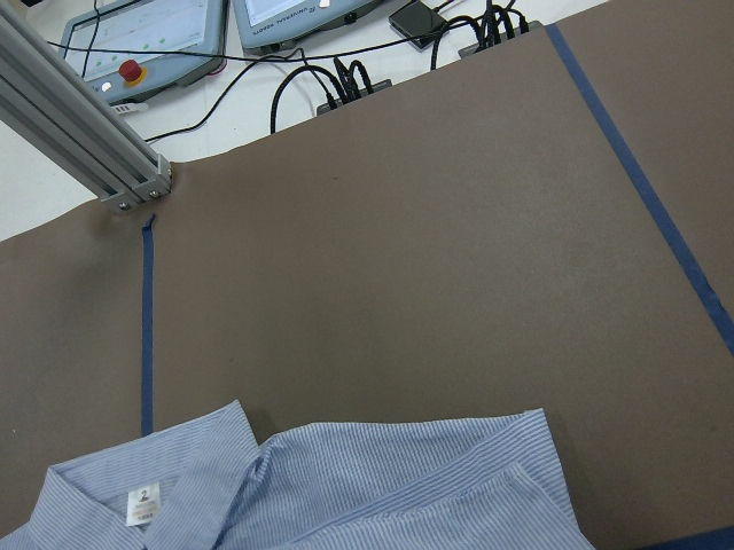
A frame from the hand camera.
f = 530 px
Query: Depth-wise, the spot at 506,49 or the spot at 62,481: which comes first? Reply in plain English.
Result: The spot at 62,481 sits closer.
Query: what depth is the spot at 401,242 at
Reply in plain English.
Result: Depth: 40.9 cm.
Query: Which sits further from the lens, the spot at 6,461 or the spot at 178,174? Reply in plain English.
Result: The spot at 178,174 is farther.
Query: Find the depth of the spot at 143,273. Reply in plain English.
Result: About 47.4 cm.
